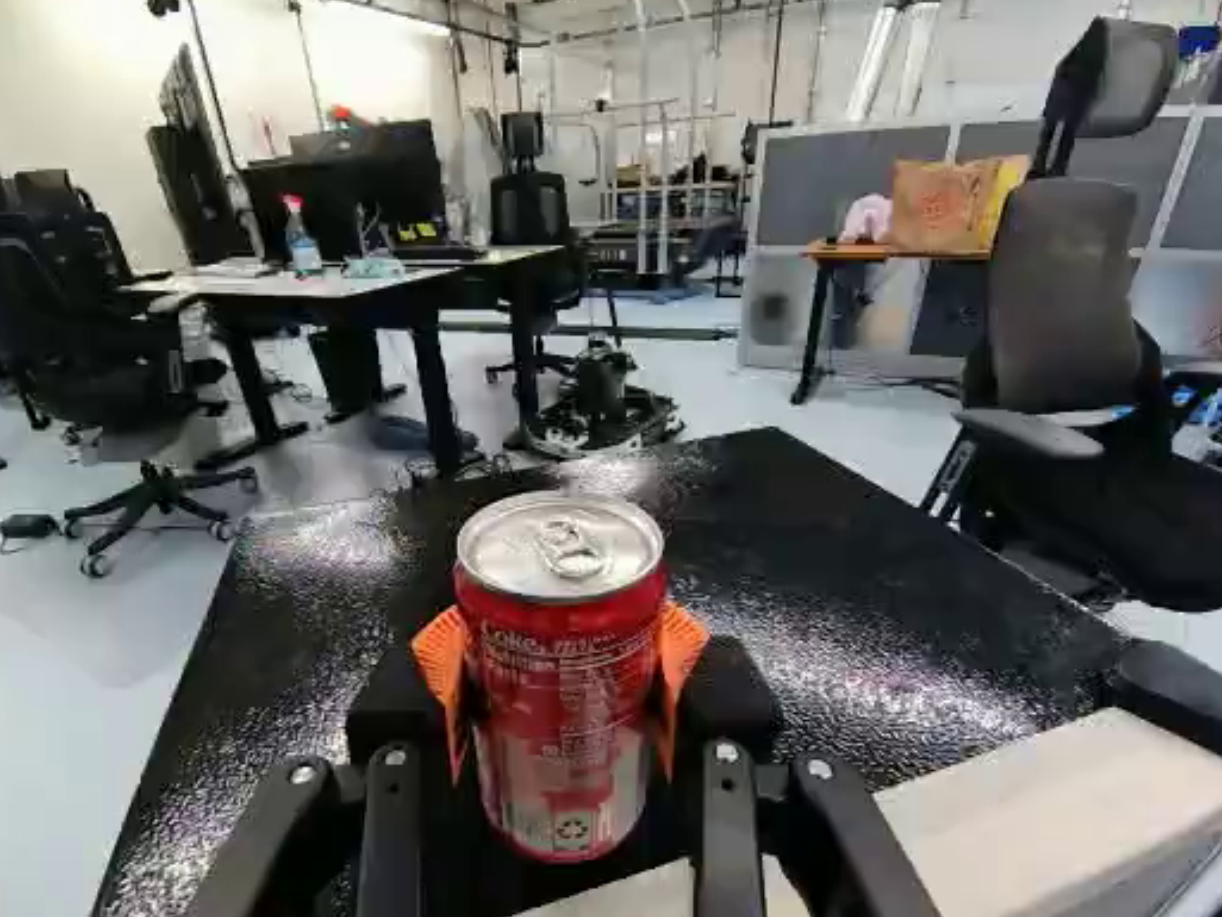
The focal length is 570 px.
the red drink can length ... 0.11 m
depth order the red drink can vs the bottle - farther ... the bottle
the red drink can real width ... 0.05 m
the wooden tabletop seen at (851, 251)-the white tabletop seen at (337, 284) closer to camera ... the white tabletop
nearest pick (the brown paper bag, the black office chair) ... the black office chair
